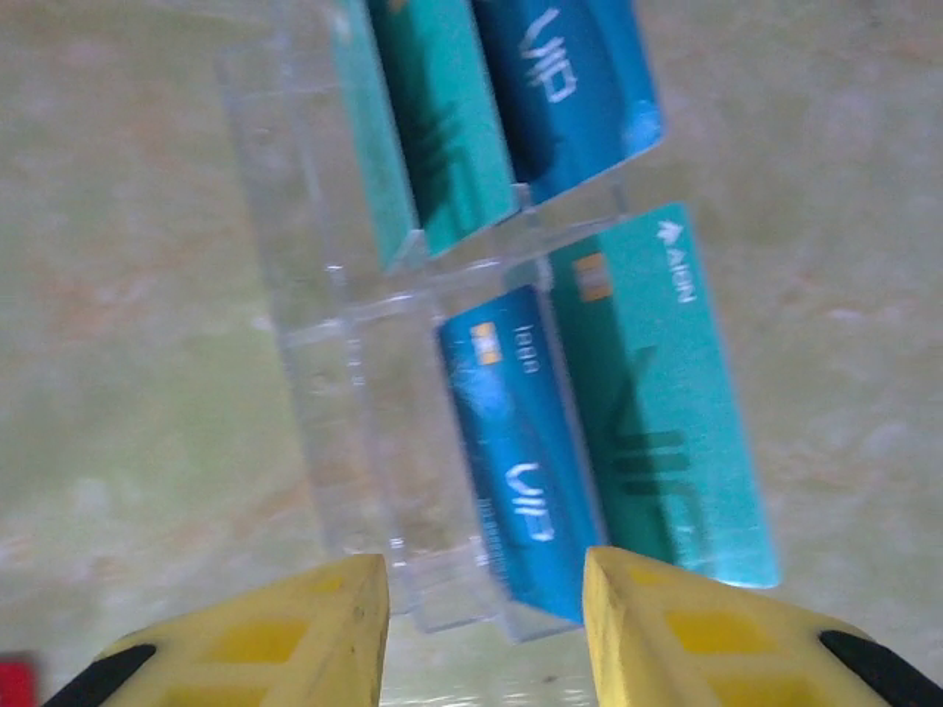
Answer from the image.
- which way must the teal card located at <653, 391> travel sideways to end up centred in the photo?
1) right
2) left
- 2)
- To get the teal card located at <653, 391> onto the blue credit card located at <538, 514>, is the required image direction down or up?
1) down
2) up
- 1)
